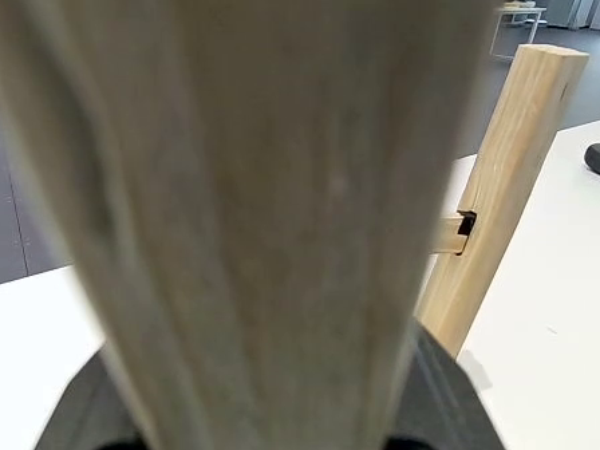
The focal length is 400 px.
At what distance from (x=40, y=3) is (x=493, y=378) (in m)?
0.340

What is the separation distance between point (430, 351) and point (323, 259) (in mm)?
35

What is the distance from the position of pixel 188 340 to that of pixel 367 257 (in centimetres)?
2.5

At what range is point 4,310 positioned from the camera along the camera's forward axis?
1.111 ft

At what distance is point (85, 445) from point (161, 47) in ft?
0.179

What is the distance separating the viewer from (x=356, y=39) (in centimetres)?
4.4

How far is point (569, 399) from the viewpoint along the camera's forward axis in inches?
11.34

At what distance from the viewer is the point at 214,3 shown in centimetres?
4.1

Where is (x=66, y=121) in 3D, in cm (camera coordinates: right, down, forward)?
(-2.6, -1.2, 4.7)

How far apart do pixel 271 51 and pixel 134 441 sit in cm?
5.6

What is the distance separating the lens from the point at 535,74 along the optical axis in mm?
170

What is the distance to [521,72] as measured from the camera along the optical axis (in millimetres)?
176

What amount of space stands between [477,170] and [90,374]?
0.186 metres

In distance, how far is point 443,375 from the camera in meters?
0.067

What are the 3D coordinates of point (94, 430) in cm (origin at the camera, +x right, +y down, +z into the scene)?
(-3.0, 3.1, 5.8)

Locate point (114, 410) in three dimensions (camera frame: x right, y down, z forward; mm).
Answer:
(-29, 29, 61)

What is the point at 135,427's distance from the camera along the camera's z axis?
0.059 m

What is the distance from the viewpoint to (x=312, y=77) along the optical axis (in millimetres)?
44
